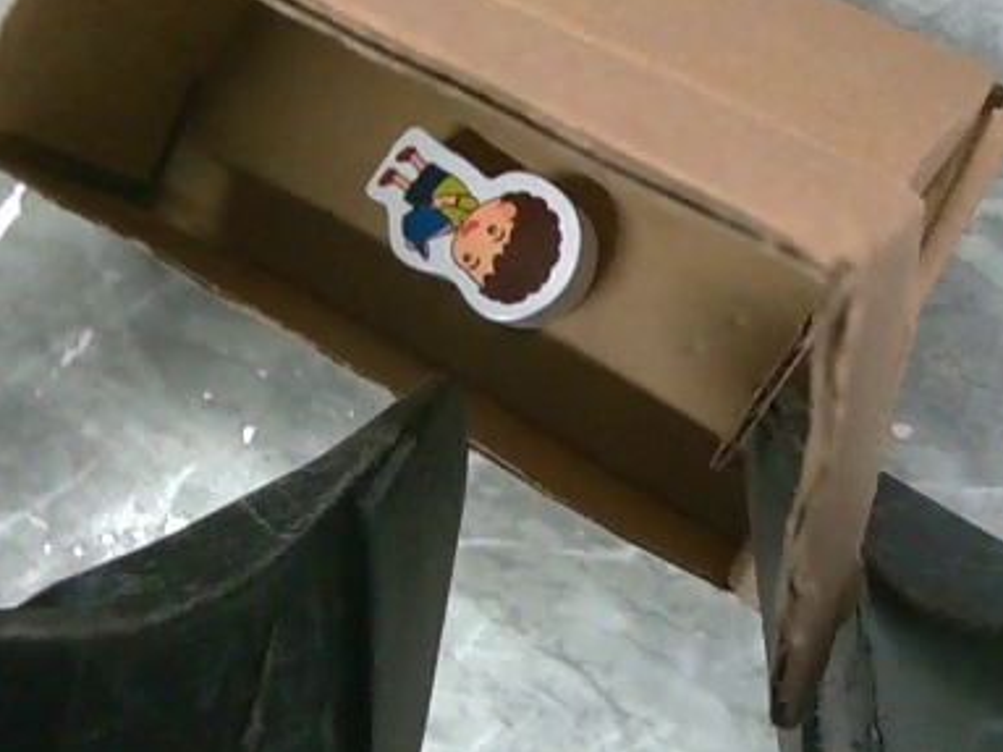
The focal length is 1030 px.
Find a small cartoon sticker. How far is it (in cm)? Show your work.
Position in the image: (506, 237)
Endpoints: (384, 160), (582, 292)
Size in pixels = √((582 - 384)² + (292 - 160)²) = 238 px
Actual size ≈ 5.2 cm
Distance = focal length × actual size / size in pixels = 1030 × 5.2 / 238 = 22.5 cm
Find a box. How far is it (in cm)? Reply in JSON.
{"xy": [192, 119], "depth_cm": 24.7}
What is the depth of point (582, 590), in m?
0.24
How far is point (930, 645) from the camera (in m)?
0.06
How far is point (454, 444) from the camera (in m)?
0.14
